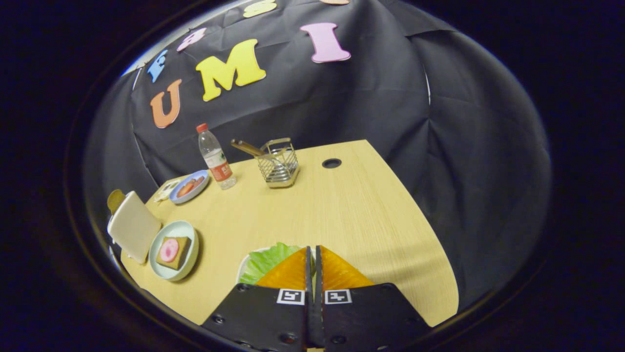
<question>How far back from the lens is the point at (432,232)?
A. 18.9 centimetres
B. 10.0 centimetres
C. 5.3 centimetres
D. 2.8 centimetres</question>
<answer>A.</answer>
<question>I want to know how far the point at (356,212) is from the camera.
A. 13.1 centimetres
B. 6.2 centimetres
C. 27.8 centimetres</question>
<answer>C.</answer>
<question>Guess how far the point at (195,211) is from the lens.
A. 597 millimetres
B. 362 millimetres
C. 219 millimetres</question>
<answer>B.</answer>
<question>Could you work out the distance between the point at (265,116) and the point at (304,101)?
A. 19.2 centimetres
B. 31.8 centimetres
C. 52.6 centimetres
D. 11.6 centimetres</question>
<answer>A.</answer>
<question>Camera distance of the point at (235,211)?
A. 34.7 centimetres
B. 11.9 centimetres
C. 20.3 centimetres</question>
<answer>A.</answer>
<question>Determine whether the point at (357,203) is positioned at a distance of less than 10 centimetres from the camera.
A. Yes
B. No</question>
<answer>B.</answer>
